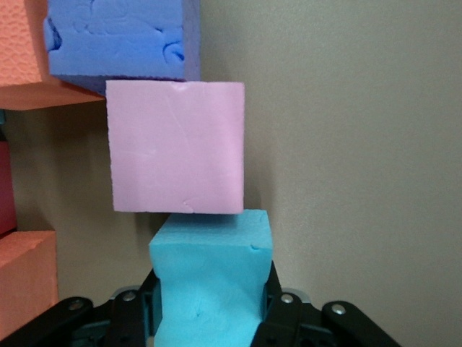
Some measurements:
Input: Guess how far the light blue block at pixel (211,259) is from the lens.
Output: Around 4.8 in
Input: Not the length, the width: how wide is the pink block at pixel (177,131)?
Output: Around 2.3 in
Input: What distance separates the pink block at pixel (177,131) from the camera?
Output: Around 4.7 in
